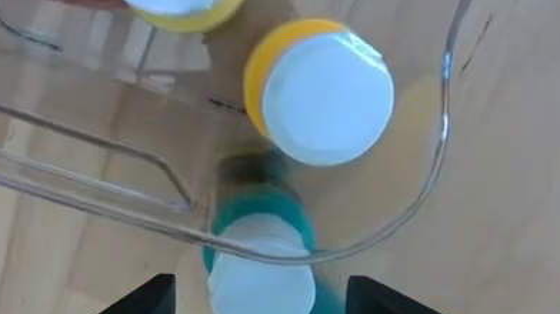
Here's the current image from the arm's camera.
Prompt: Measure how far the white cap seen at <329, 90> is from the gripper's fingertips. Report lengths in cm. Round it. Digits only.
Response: 5

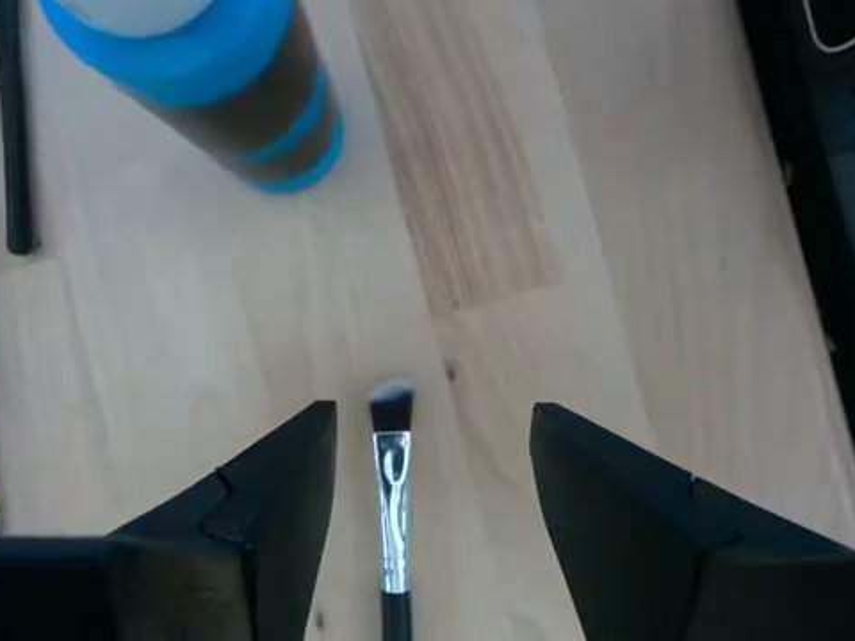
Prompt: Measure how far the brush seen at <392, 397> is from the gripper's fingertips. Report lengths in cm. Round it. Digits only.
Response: 4

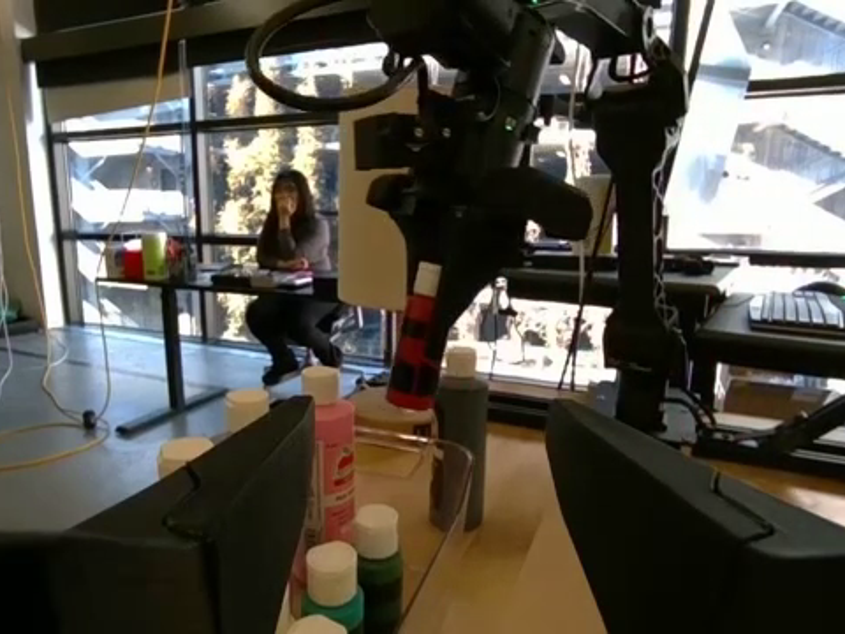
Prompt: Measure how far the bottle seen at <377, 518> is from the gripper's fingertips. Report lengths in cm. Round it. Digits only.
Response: 25

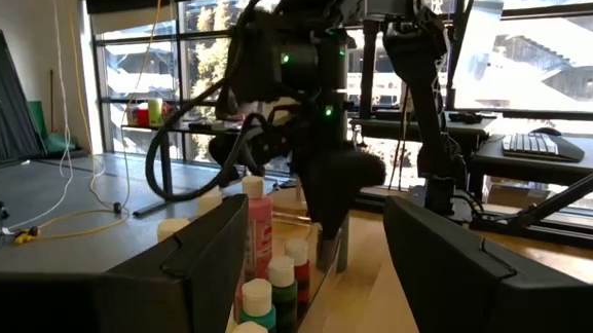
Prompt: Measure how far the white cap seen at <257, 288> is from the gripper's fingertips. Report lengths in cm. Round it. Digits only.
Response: 22

